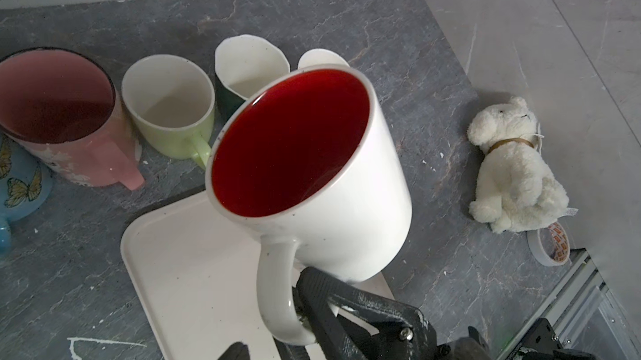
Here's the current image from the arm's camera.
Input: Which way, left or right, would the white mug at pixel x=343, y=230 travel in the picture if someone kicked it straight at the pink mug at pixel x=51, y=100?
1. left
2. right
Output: 1
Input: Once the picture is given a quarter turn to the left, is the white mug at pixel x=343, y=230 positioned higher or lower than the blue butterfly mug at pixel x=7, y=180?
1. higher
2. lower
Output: 1
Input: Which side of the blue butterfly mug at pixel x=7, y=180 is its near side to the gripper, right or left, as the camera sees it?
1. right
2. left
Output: 1
